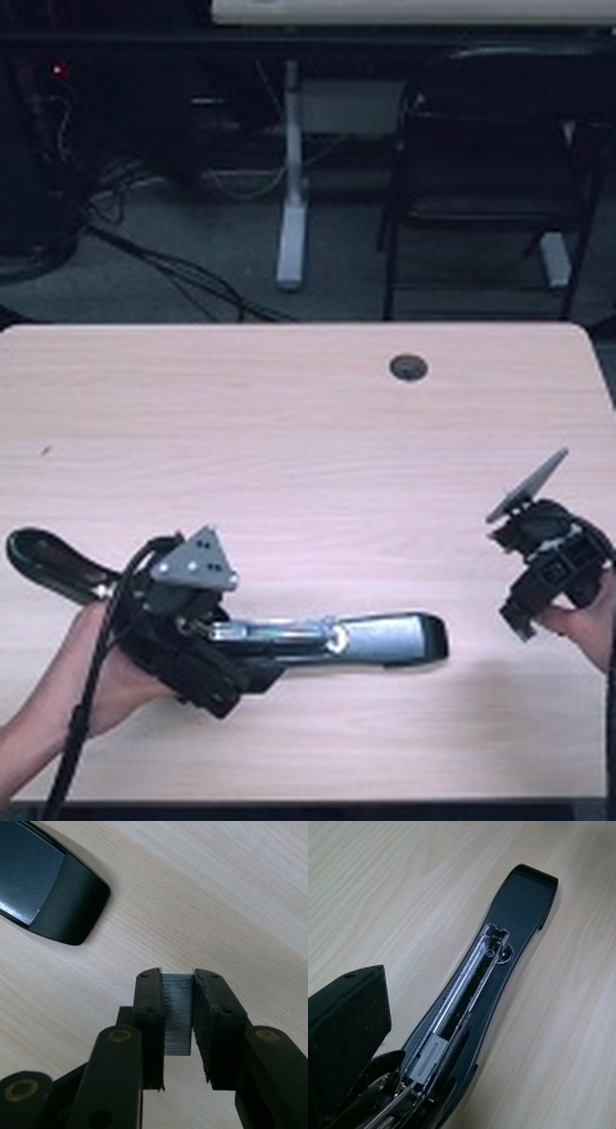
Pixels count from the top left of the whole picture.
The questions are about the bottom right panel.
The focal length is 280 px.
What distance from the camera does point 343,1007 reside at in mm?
73

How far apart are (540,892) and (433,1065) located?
176 millimetres

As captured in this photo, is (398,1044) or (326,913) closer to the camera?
(398,1044)

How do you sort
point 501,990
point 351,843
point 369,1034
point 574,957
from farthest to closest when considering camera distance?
point 351,843 > point 574,957 > point 501,990 > point 369,1034

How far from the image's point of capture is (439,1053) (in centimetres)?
17.3

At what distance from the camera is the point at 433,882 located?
27.8 centimetres

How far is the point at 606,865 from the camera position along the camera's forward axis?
279 mm

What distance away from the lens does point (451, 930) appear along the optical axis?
0.835ft

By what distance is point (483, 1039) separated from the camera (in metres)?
0.201

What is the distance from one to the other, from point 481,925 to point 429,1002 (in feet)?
0.277

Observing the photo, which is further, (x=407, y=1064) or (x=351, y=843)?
(x=351, y=843)

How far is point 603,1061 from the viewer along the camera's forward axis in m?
0.202

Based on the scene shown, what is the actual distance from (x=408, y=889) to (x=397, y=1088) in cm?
18.3

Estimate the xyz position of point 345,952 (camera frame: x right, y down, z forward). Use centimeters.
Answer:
(-9.6, -1.9, 25.1)

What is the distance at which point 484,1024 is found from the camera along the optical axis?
0.669 ft

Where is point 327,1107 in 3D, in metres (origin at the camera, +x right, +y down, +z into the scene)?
(-0.030, 0.030, 0.068)

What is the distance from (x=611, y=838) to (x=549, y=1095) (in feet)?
0.933
